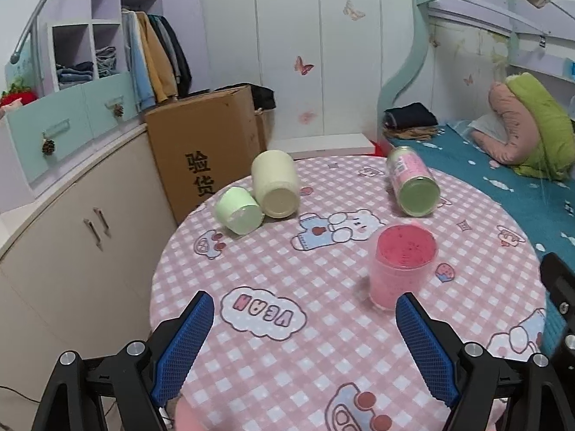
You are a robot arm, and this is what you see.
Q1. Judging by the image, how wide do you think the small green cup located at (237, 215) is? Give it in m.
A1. Looks like 0.071 m.

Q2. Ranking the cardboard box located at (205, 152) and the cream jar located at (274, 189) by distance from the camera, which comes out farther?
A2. The cardboard box is farther.

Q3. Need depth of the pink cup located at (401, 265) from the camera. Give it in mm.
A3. The camera is 225 mm from the pink cup located at (401, 265).

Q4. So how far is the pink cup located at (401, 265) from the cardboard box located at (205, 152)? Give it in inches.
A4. That's roughly 41.5 in.

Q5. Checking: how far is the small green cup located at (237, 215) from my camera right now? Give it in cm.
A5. It's about 35.9 cm away.

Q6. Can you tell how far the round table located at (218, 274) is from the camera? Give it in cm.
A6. 32.1 cm.

